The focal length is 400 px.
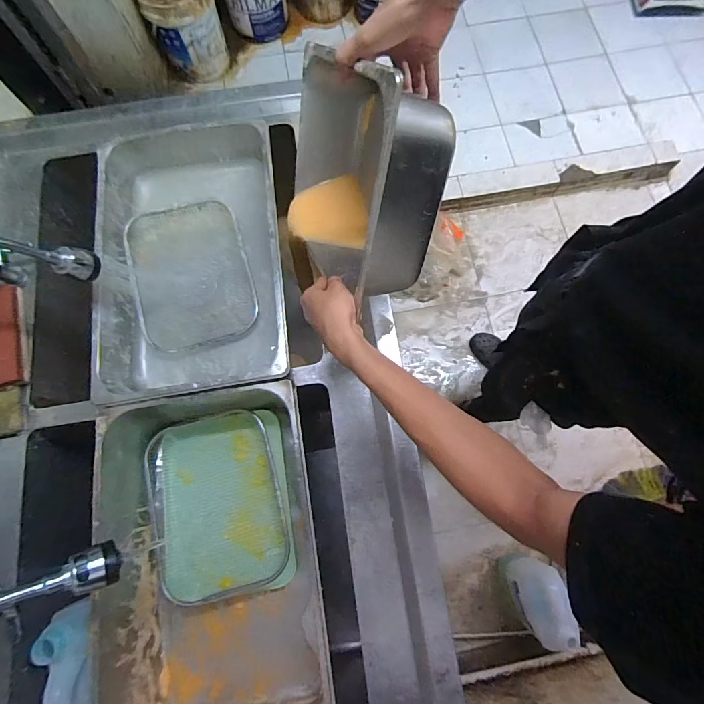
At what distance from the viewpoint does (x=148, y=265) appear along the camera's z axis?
2.754ft

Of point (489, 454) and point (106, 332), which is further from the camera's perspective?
point (106, 332)

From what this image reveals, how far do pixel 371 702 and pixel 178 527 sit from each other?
1.391 feet

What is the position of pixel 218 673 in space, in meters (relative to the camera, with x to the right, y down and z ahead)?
(-0.232, 0.561, 0.711)

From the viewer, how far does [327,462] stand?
0.928 meters

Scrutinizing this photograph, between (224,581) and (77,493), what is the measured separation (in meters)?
0.319

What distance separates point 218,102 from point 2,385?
0.655 m

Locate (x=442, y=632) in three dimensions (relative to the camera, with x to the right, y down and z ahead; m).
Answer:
(0.129, 0.396, 0.562)

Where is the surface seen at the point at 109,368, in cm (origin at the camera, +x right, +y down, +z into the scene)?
(-42.0, 2.9, 71.8)

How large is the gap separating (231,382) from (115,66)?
1.913 m

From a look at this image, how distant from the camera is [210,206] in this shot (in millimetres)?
836

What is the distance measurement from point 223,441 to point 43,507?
311mm

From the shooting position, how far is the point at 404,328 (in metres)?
1.597

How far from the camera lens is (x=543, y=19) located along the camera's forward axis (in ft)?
6.659

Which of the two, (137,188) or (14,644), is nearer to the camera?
(14,644)

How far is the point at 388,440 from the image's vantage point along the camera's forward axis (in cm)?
64.0

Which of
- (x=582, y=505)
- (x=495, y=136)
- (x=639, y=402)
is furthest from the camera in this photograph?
(x=495, y=136)

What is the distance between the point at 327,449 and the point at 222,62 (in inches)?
81.05

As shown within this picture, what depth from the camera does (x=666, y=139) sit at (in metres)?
1.690

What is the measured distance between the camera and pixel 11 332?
735 millimetres

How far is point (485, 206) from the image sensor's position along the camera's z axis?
5.504 feet

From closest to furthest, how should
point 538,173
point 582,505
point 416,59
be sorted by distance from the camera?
point 582,505
point 416,59
point 538,173

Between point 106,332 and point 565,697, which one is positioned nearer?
point 106,332
